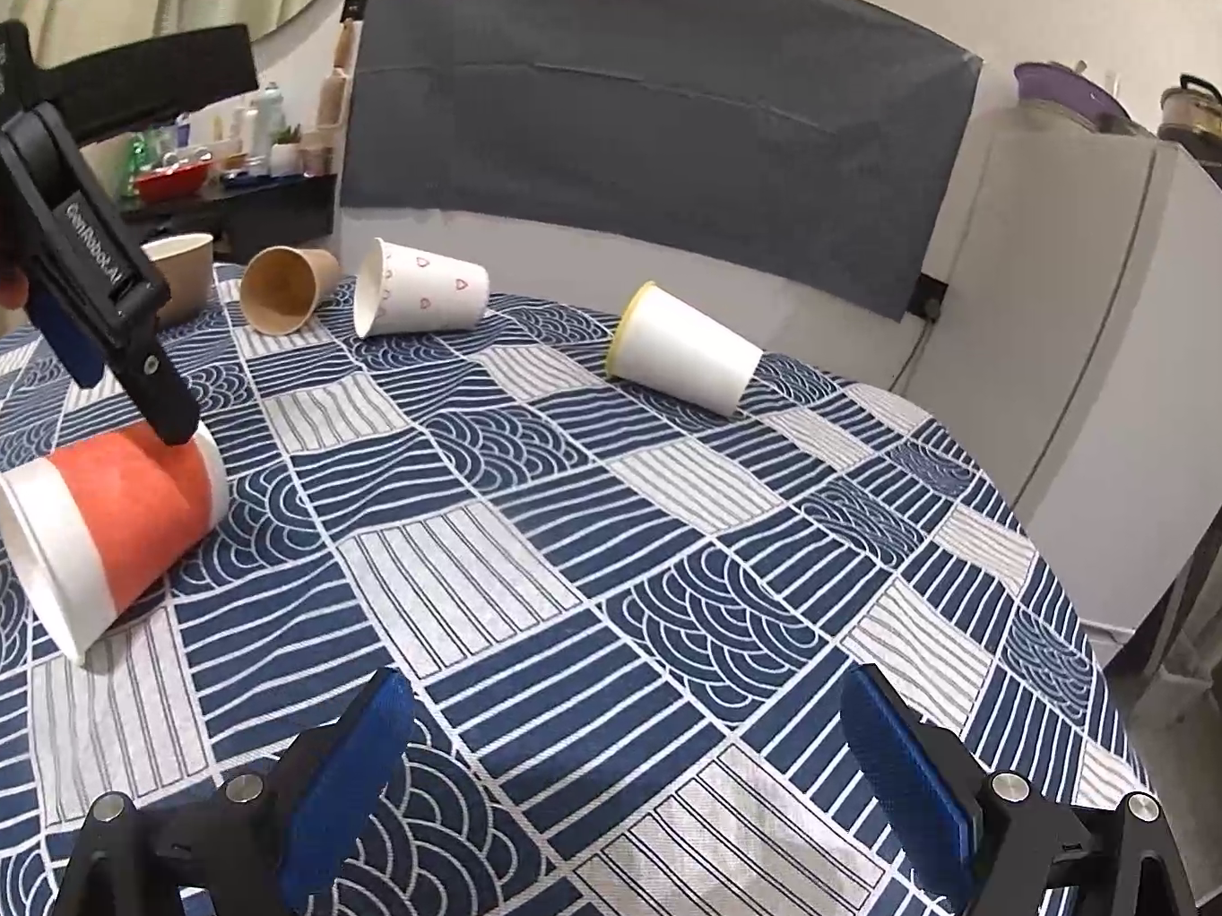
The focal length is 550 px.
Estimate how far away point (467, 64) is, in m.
0.718
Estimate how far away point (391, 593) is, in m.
0.192
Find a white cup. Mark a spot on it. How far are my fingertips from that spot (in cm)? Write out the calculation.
Where the fingertips would meet: pixel (623, 672), depth ~ 12.9 cm
White cup: pixel (668, 346), depth ~ 34.0 cm
Forward = object depth - fingertip depth = 34.0 - 12.9 = 21.1 cm
Right of the fingertips ~ 3.1 cm
Down from the fingertips ~ -14.7 cm
Distance = sqrt(forward**2 + right**2 + down**2) = sqrt(21.1**2 + 3.1**2 + (-14.7)**2) = 25.9 cm
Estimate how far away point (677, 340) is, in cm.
33.9
